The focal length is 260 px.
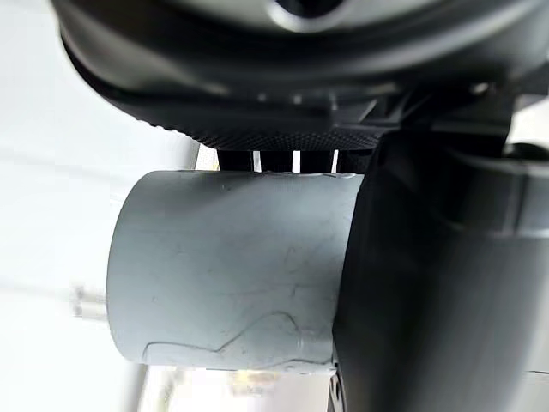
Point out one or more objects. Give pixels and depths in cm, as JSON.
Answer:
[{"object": "cup", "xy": [224, 267], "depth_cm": 7.3}]

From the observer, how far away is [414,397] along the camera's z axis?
4.8 centimetres

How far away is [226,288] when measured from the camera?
7.2 centimetres

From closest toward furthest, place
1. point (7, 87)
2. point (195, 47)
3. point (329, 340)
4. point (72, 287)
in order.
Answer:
point (195, 47) < point (329, 340) < point (7, 87) < point (72, 287)

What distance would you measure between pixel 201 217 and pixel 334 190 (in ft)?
0.137

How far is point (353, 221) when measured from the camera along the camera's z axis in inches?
2.50

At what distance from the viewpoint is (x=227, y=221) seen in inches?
2.99

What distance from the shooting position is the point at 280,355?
7.0 centimetres

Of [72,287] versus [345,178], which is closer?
[345,178]

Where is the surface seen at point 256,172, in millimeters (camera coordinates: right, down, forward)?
(-10, -15, 88)

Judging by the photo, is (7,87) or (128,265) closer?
(128,265)

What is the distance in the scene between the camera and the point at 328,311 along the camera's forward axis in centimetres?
6.9

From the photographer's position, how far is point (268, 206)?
77 mm

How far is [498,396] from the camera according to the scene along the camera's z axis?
0.045 metres

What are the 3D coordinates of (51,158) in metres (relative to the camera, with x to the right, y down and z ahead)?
(-0.628, -0.160, 0.686)

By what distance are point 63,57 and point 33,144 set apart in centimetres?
23.8

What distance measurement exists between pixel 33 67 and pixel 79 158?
0.782ft
